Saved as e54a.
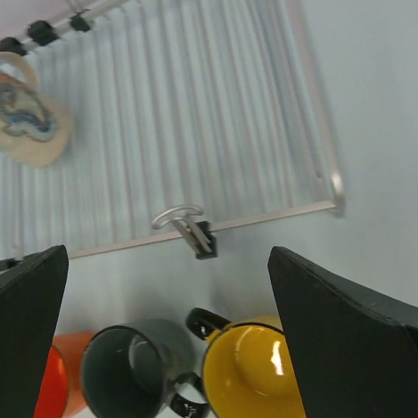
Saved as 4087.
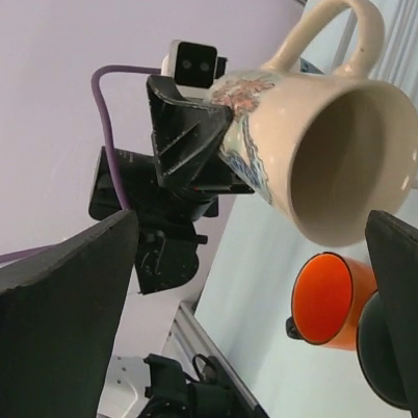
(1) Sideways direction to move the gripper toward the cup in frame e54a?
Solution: left
